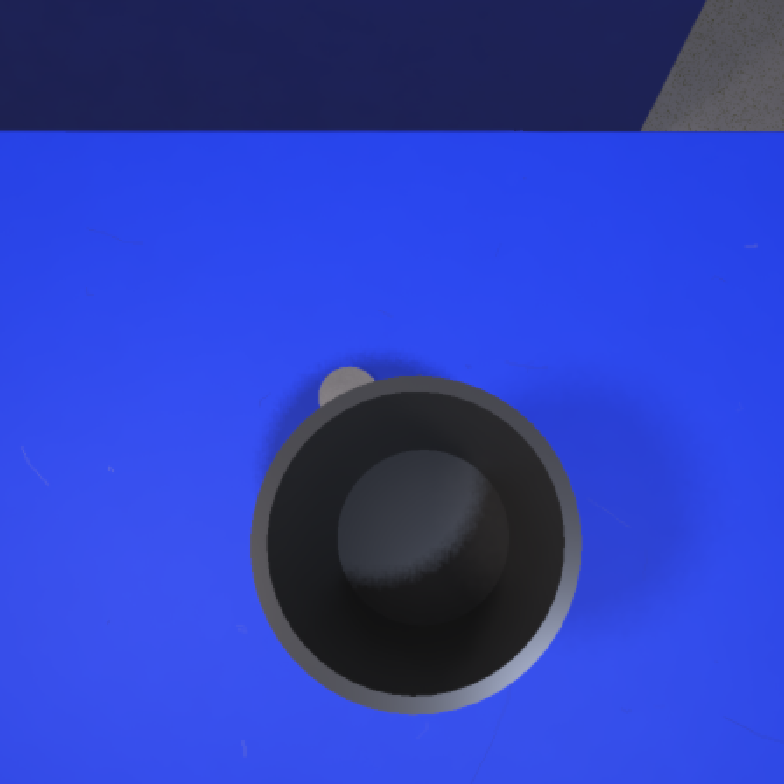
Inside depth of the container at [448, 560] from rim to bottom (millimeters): 103
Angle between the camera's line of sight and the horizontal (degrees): 80
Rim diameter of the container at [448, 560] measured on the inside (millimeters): 77
